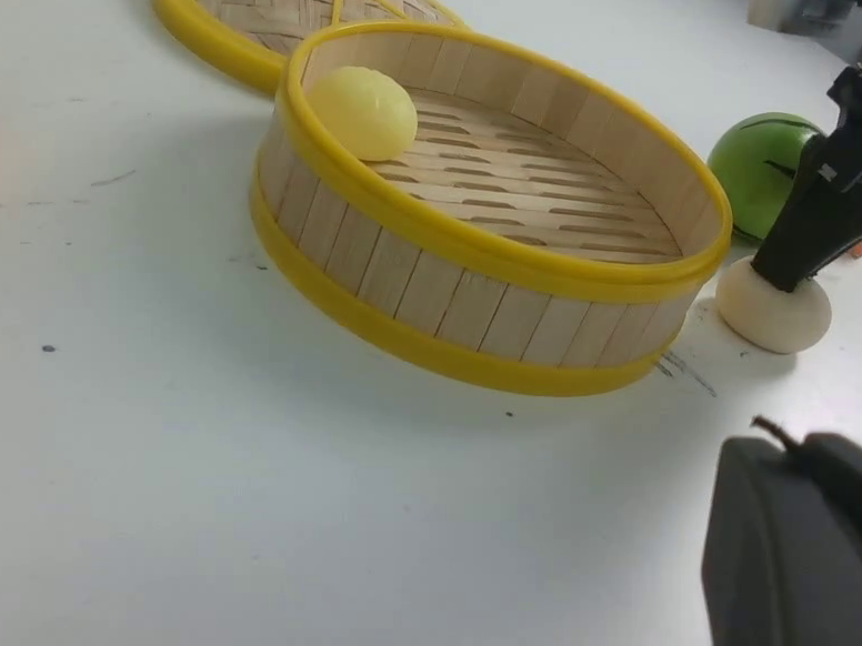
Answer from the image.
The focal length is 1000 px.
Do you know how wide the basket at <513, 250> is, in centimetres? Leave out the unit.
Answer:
19.7
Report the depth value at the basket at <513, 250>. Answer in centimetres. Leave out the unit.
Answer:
38.0
